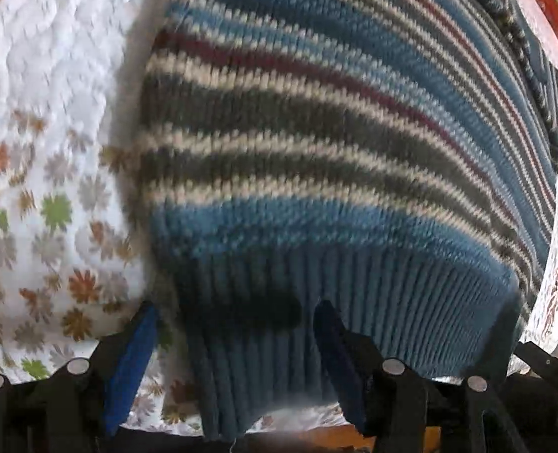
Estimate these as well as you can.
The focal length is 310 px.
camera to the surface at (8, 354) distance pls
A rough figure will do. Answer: 8cm
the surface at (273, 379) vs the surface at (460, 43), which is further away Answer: The surface at (460, 43)
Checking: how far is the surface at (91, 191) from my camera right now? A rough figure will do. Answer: 9cm
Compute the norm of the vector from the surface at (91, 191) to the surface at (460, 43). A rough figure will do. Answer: 26cm
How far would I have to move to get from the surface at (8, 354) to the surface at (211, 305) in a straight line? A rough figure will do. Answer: 9cm
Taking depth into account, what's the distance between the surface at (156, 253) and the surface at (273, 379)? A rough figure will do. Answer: 8cm
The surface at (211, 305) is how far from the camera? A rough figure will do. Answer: 11cm
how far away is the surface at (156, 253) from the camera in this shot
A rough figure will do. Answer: 10cm
